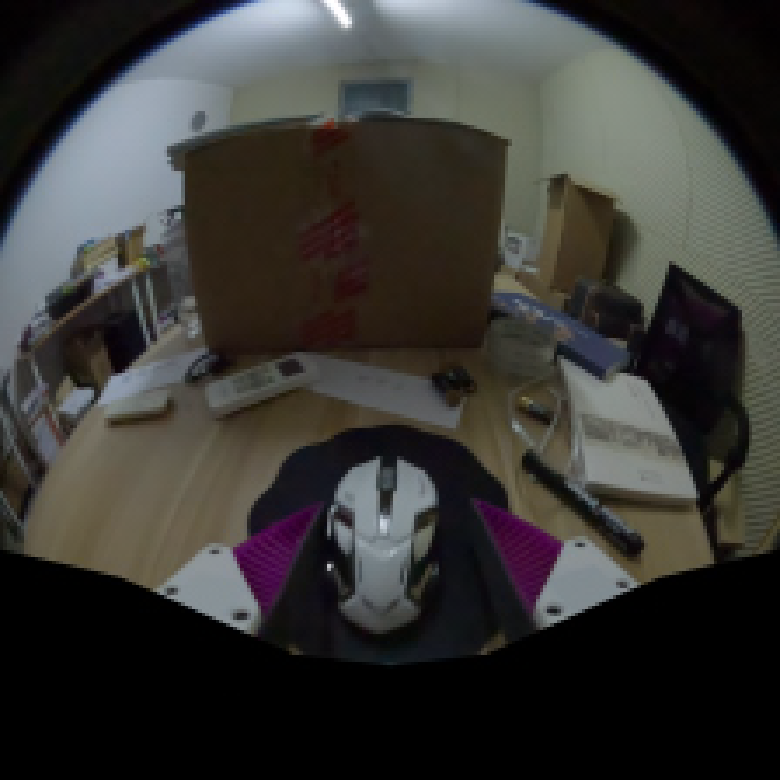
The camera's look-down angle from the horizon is 36 degrees.
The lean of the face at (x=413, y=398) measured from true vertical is 89 degrees.
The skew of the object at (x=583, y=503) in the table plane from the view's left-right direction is 49 degrees.
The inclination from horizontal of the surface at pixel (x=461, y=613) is 1 degree.
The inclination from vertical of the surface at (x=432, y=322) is 2 degrees.
